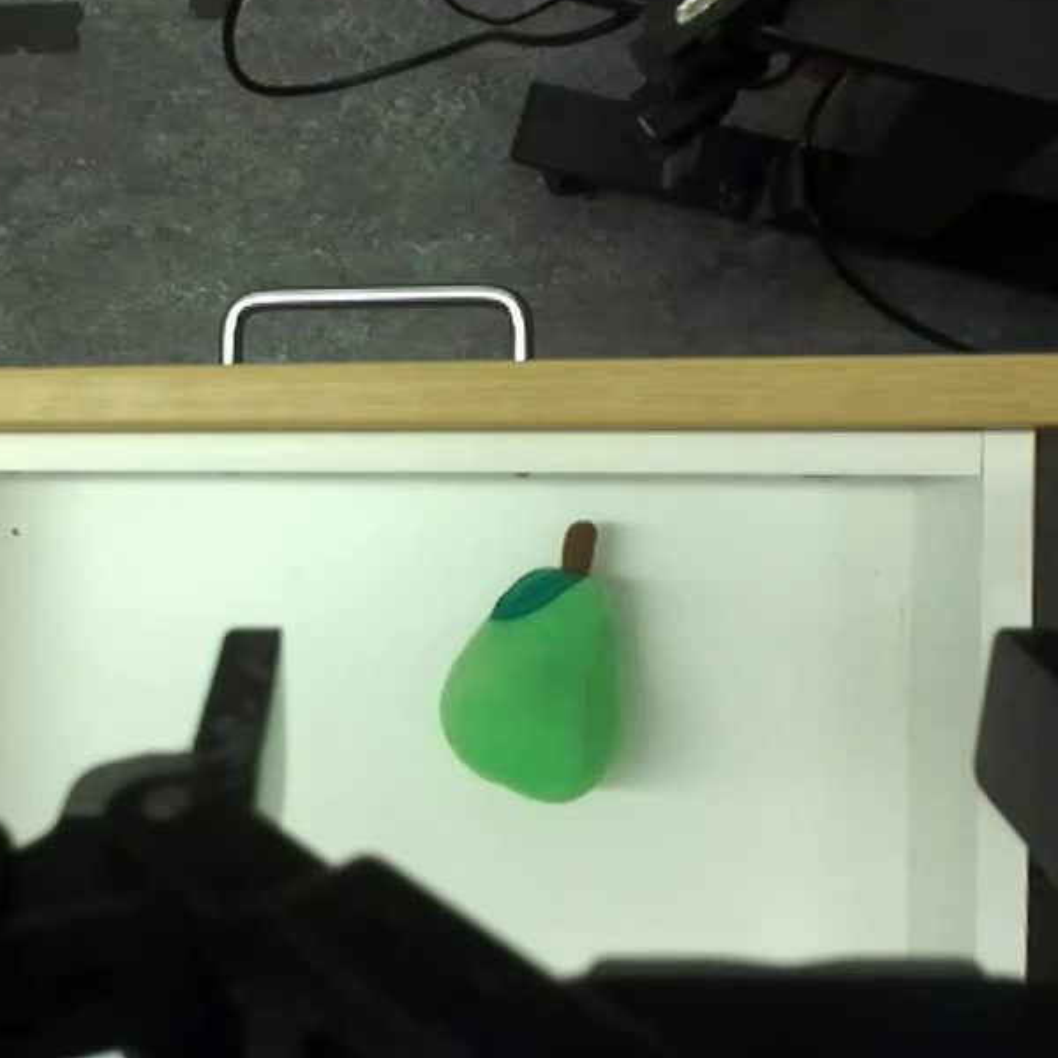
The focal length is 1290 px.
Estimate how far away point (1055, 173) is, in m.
1.097
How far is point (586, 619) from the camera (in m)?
0.404
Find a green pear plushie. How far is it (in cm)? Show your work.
Pixel: (535, 693)
Opposite edges: (526, 574), (533, 799)
Size in the image = √((533 − 526)² + (799 − 574)²) = 225 px
True size ≈ 7.2 cm
Distance from the camera = focal length × true size / size in the image = 1290 × 7.2 / 225 = 41.3 cm
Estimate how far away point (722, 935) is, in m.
0.479
